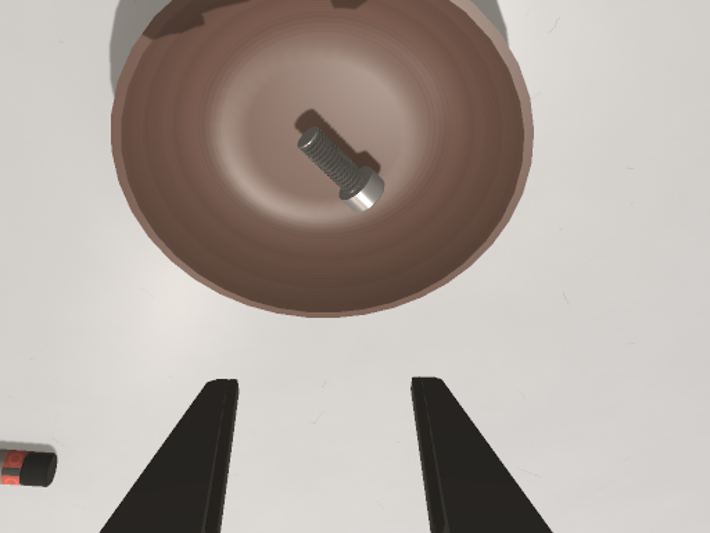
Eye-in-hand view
Report the point-to-point distance between the bowl located at (370,96) and the bolt located at (343,171). (in m) Reply in plain English.
=> That's roughly 0.027 m.
what is distance of the bolt located at (343,171) to the camera
(in m) Reply in plain English.
=> Roughly 0.211 m.
Which of these two is further from the camera: the bowl located at (370,96), the spot at pixel (393,468)? Reply in plain English.
=> The spot at pixel (393,468), it's more distant.
Is the distance from the camera to the spot at pixel (567,469) greater than the distance to the spot at pixel (535,256)? Return a boolean.
=> true
Is the spot at pixel (83,34) farther from the camera than the spot at pixel (588,200)? Return a boolean.
=> false
How far does the camera sit from the spot at pixel (412,201)? (in m) Reply in plain English.
=> Its depth is about 0.232 m.
Measure the straight-line distance from the spot at pixel (83,34) to the spot at pixel (588,200). (in m) Reply in plain English.
=> About 0.190 m.
